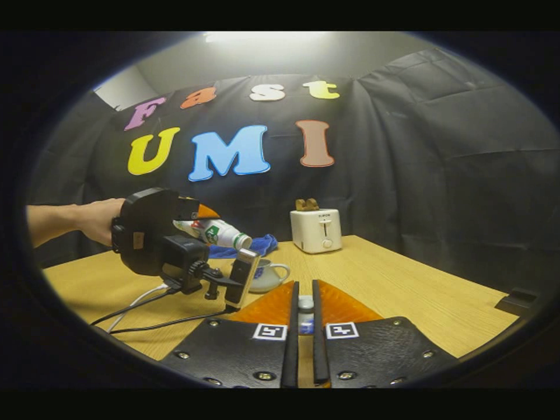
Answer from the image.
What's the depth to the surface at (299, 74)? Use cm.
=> 89.5 cm
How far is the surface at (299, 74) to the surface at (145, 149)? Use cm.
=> 106.3 cm
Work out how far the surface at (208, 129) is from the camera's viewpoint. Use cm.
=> 81.8 cm
